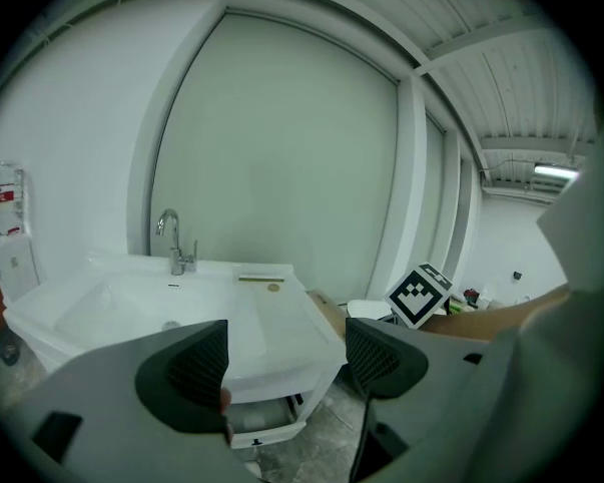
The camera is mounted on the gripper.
Prompt: Looking at this photo, is the spot at pixel [400, 209] farther from the camera than the spot at pixel [269, 143]? (Y/N)
Response: Y.

Prompt: Estimate the camera's range to the spot at pixel [158, 186]. A rough figure will do.
Response: 524 millimetres from the camera.

Prompt: Which of the spot at pixel [358, 231] and the spot at pixel [208, 200] is at the greater distance from the camera?
Response: Farther: the spot at pixel [358, 231]

Prompt: What distance is the spot at pixel [353, 263] from the camera at? A rough figure will do.
Response: That's 1057 millimetres.

Prompt: From this vantage point, how far off is the spot at pixel [304, 265]? A rough figure will do.
Response: Maybe 908 millimetres.

Prompt: Between the spot at pixel [358, 231] and the spot at pixel [304, 265], how far is it? A rough figure will do.
Response: roughly 437 millimetres

